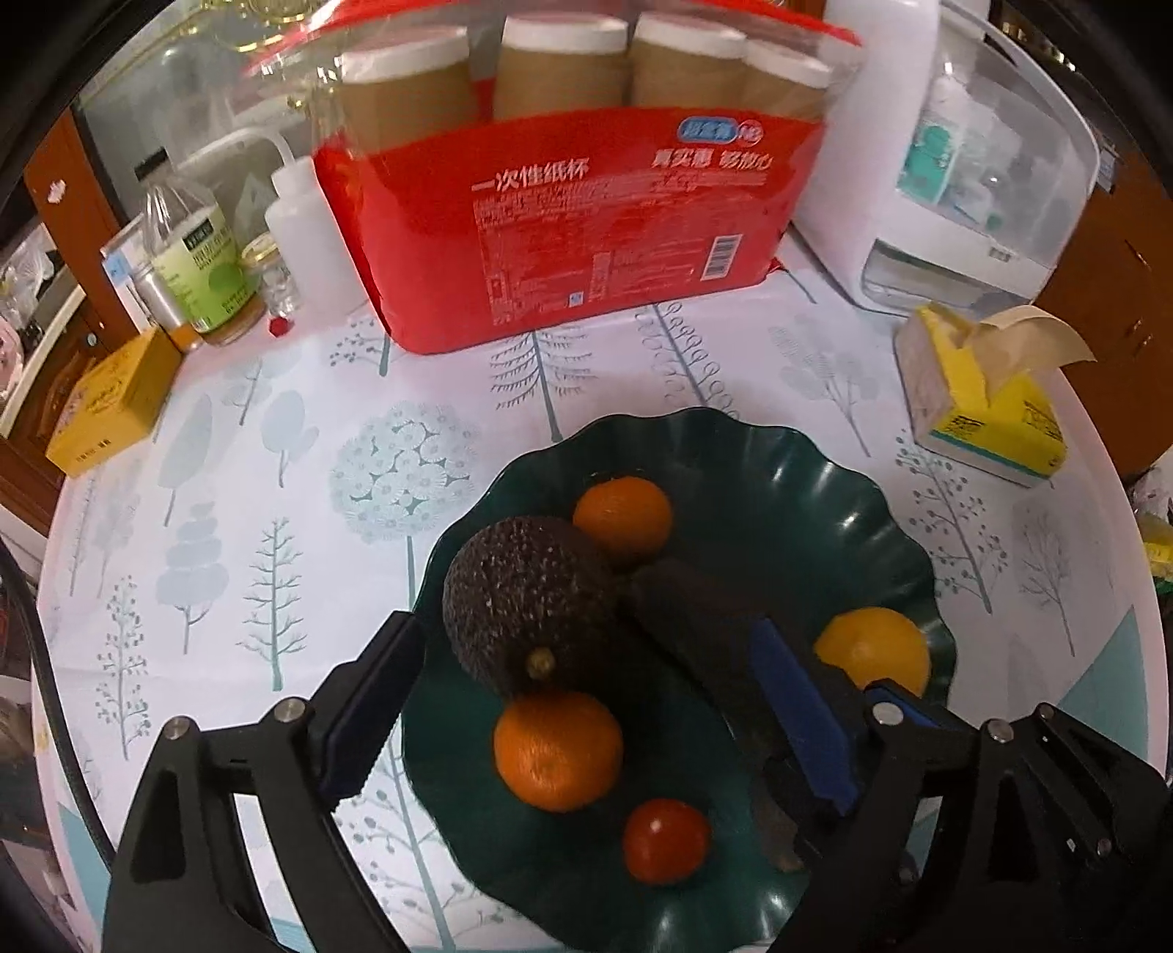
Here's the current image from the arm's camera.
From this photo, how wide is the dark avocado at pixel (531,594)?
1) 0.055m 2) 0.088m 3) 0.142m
1
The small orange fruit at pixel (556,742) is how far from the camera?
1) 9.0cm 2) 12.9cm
2
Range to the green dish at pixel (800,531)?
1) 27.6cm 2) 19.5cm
2
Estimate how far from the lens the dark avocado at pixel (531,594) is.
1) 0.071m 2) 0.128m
2
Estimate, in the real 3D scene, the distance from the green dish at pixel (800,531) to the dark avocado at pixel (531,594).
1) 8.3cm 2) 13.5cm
2
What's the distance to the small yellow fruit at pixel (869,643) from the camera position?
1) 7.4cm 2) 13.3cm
2
